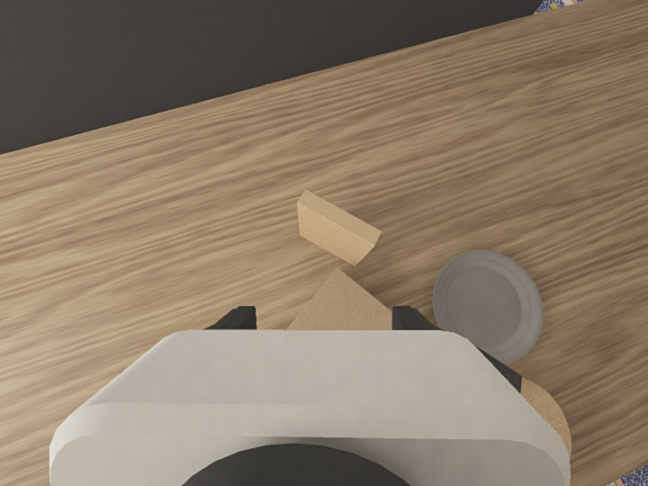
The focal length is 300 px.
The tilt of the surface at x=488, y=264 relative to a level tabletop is 22°.
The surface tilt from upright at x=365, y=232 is 90°.
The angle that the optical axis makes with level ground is 76°.
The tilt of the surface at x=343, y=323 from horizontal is 0°.
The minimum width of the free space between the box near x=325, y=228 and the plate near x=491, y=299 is 0.119 metres.
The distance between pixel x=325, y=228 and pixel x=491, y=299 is 0.298 metres.
